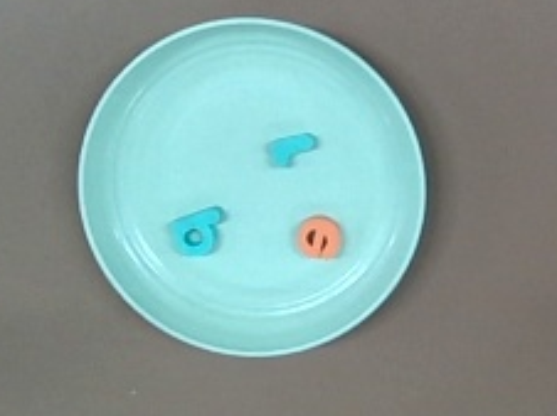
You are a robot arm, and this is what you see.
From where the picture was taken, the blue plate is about 56.1 centimetres away.
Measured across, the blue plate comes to 19.9 centimetres.
